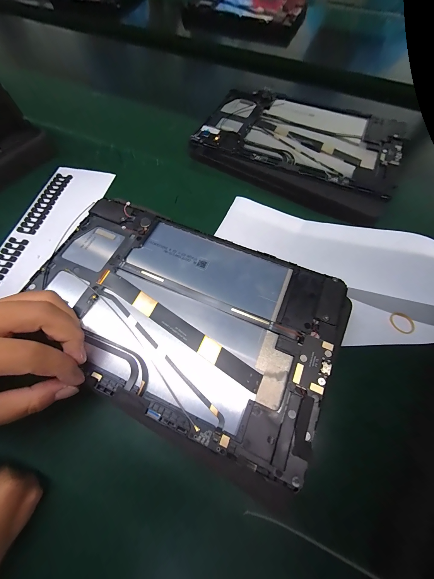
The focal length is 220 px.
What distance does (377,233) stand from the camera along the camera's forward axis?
0.706 ft

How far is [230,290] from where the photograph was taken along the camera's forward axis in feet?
0.603

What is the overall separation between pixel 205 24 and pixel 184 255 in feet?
1.942

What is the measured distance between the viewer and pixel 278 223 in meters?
0.241

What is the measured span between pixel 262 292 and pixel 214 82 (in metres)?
0.525

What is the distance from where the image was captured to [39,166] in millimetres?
283

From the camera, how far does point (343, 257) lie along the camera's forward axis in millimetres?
210

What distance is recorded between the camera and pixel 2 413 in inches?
4.86

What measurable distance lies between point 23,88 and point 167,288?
2.086 feet

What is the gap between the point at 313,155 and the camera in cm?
27.5

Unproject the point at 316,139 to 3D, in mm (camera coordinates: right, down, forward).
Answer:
(125, -188, 286)

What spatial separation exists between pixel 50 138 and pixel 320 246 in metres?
0.349

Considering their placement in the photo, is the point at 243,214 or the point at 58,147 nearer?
the point at 243,214

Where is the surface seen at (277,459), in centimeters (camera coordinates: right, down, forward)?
(3.7, 10.2, 13.2)

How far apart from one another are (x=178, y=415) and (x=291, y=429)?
0.072m

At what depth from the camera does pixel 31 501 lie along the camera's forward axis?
0.449ft

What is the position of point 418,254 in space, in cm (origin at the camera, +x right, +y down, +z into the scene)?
(17.3, -3.0, 19.3)

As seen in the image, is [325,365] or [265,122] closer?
[325,365]

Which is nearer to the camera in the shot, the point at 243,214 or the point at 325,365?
the point at 325,365

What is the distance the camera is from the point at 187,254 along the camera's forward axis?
0.659 ft

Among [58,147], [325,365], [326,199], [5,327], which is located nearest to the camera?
[5,327]

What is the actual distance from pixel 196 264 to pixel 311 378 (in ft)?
0.409

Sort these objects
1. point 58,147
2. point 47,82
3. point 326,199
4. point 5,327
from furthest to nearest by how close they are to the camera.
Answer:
point 47,82
point 58,147
point 326,199
point 5,327
